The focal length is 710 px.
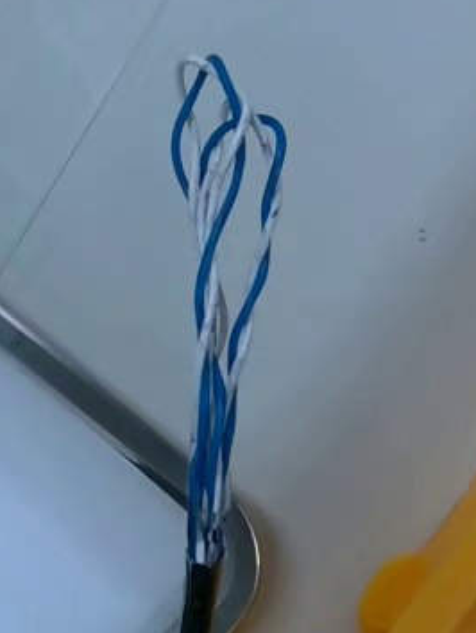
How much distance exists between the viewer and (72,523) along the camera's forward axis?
29.0 centimetres

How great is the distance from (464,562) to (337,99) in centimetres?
18.2

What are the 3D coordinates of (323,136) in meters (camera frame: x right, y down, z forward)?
(0.034, -0.072, 0.293)

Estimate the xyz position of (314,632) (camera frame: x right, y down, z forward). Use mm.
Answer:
(32, 134, 292)

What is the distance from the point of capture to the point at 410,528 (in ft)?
0.955

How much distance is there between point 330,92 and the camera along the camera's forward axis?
293 millimetres

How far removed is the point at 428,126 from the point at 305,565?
7.35 inches

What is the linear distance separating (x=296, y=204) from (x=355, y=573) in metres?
0.155

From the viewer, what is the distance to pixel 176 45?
29.4 centimetres

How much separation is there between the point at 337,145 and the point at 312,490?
14.1cm

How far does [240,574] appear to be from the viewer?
0.872ft

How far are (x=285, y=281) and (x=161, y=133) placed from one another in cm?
7.9

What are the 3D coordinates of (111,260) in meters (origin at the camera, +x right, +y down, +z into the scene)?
(-0.052, -0.023, 0.293)

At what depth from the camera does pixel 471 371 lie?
0.291 m

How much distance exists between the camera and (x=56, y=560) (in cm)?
29.0

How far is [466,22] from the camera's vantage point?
29.3 centimetres

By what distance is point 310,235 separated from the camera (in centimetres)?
29.2

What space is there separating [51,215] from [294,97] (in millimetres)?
110
